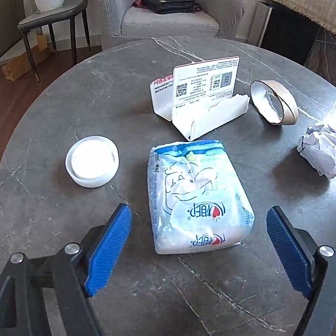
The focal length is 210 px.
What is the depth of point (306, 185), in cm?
16.0
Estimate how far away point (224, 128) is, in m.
0.19
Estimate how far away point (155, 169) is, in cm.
13.1
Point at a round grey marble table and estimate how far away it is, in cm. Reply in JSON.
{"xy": [118, 90], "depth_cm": 20.4}
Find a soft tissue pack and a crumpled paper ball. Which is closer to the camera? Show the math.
Soft tissue pack: pixel (196, 195), depth ≈ 11.8 cm
Crumpled paper ball: pixel (325, 151), depth ≈ 14.7 cm
Compare the depths: 11.8 < 14.7
Closer to the camera: soft tissue pack
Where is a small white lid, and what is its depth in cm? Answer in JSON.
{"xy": [92, 161], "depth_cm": 12.9}
